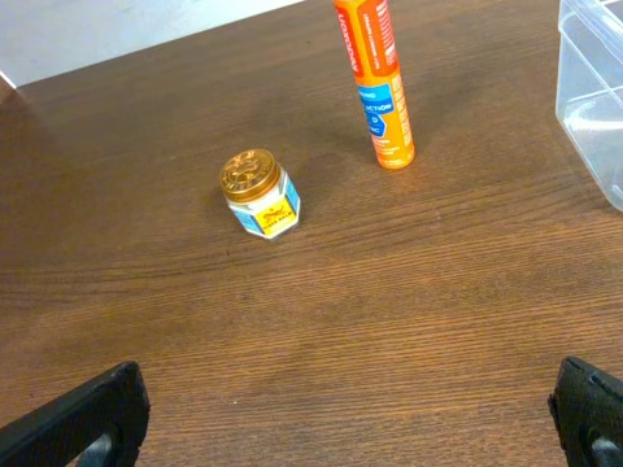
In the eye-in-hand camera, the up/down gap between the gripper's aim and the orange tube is 3.8 centimetres up.
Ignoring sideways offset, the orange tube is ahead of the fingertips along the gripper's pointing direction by 19.9 centimetres.
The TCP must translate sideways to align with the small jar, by 5.9 centimetres left.
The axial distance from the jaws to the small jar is 17.6 centimetres.
